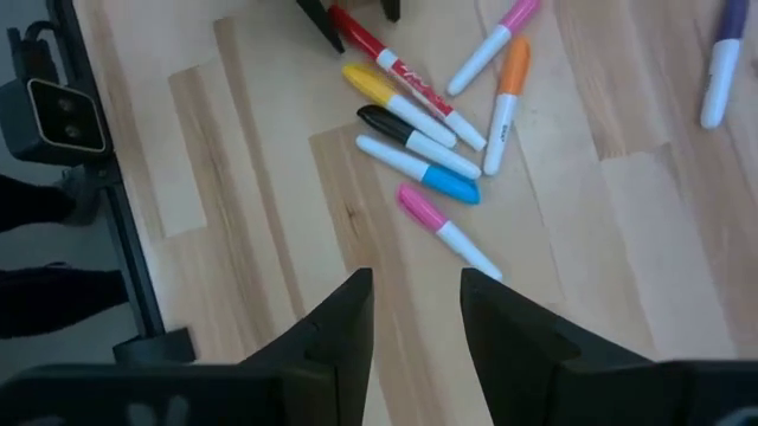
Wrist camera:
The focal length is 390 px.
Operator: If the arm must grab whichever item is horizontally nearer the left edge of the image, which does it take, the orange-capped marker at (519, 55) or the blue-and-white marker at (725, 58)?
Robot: the orange-capped marker
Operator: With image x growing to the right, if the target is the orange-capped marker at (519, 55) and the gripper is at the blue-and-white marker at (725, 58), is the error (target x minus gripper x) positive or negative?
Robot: negative
